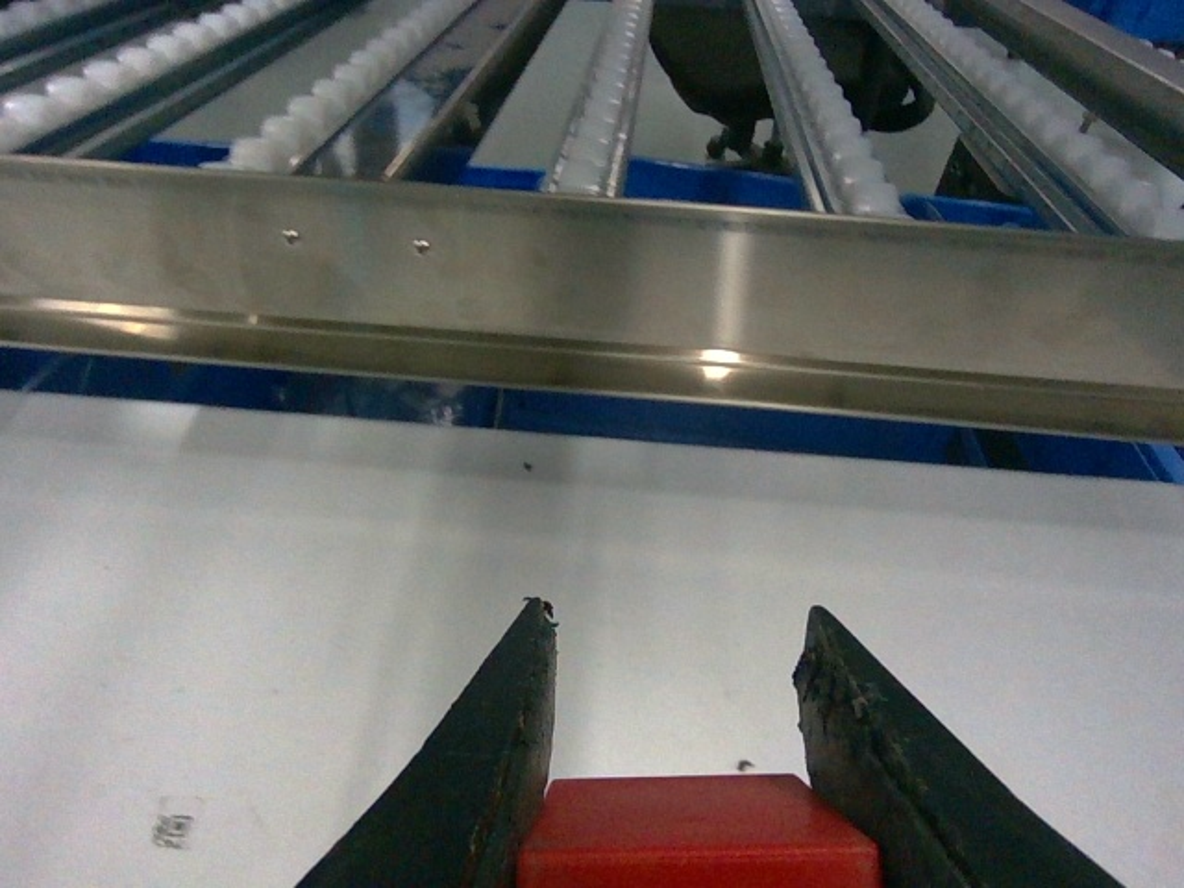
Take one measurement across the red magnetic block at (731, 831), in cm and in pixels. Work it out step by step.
Actual size ≈ 3.6 cm
Edges: (533, 831), (857, 831)
Size in the image = 857 − 533 = 324 px
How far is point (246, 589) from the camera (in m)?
0.38
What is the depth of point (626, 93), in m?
0.48
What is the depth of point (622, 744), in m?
0.33
